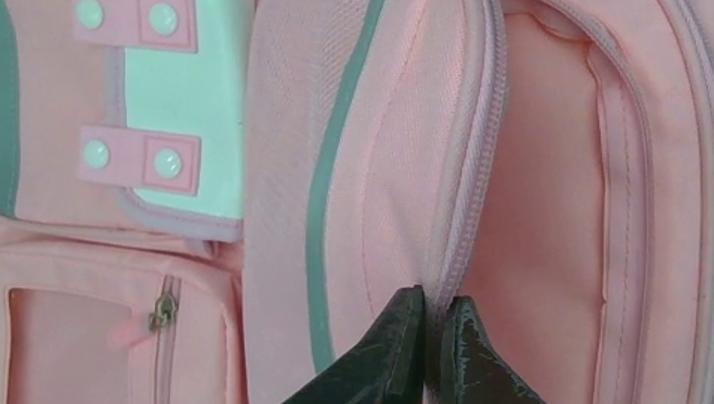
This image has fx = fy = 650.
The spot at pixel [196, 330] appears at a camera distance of 0.307 metres.
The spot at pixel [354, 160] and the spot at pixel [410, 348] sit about 0.084 metres from each other.
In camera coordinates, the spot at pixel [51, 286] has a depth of 0.332 metres.
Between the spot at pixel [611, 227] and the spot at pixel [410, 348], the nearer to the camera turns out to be the spot at pixel [410, 348].
